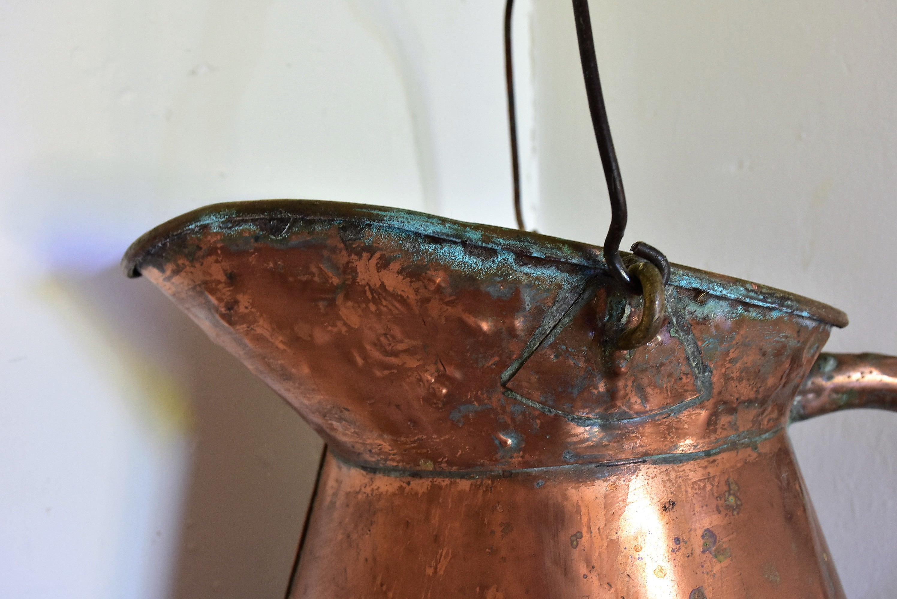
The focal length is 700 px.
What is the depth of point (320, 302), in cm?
27.5
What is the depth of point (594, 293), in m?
0.273
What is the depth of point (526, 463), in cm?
29.4
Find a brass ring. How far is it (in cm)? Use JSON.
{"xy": [648, 307], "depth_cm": 25.3}
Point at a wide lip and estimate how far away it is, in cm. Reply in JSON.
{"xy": [471, 237], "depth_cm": 26.3}
